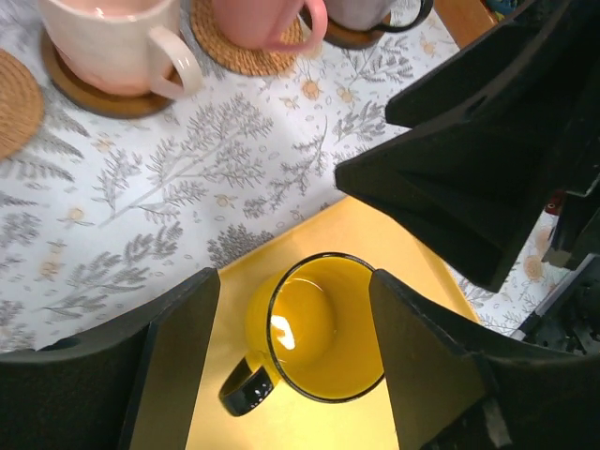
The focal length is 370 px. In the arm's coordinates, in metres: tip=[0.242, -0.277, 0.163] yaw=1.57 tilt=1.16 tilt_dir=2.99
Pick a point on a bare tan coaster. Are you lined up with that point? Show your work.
Bare tan coaster: pixel (22, 100)
Where the gripper would land, going straight down: (232, 299)
Error right in the picture ≈ -0.161 m
Error up in the picture ≈ 0.137 m
Picture right, in the arm's axes = (cos(yaw), sin(yaw)) = (cos(1.57), sin(1.57)) = (0.001, 1.000)
Picture up, in the arm's axes = (-sin(yaw), cos(yaw)) = (-1.000, 0.001)
Move = error right × picture right + error up × picture up = -0.161 × (0.001, 1.000) + 0.137 × (-1.000, 0.001) = (-0.137, -0.161) m
Target = tip + move = (0.242, -0.277) + (-0.137, -0.161) = (0.105, -0.438) m
Length of the move = √((-0.137)² + (-0.161)²) = 0.211 m
Lined up (within 0.02 m)? 0.211 ≥ 0.02, so no
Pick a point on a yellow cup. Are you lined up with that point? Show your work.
Yellow cup: pixel (311, 337)
Where the gripper would land, going straight down: (232, 299)
Error right in the picture ≈ 0.064 m
Error up in the picture ≈ -0.030 m
Picture right, in the arm's axes = (cos(yaw), sin(yaw)) = (cos(1.57), sin(1.57)) = (0.001, 1.000)
Picture up, in the arm's axes = (-sin(yaw), cos(yaw)) = (-1.000, 0.001)
Move = error right × picture right + error up × picture up = 0.064 × (0.001, 1.000) + (-0.030) × (-1.000, 0.001) = (0.030, 0.064) m
Target = tip + move = (0.242, -0.277) + (0.030, 0.064) = (0.272, -0.213) m
Length of the move = √(0.030² + 0.064²) = 0.071 m
Lined up (within 0.02 m)? 0.071 ≥ 0.02, so no
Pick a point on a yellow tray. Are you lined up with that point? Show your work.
Yellow tray: pixel (288, 422)
Where the gripper would land, going straight down: (232, 299)
Error right in the picture ≈ 0.047 m
Error up in the picture ≈ -0.093 m
Picture right, in the arm's axes = (cos(yaw), sin(yaw)) = (cos(1.57), sin(1.57)) = (0.001, 1.000)
Picture up, in the arm's axes = (-sin(yaw), cos(yaw)) = (-1.000, 0.001)
Move = error right × picture right + error up × picture up = 0.047 × (0.001, 1.000) + (-0.093) × (-1.000, 0.001) = (0.093, 0.047) m
Target = tip + move = (0.242, -0.277) + (0.093, 0.047) = (0.335, -0.230) m
Length of the move = √(0.093² + 0.047²) = 0.104 m
Lined up (within 0.02 m)? 0.104 ≥ 0.02, so no
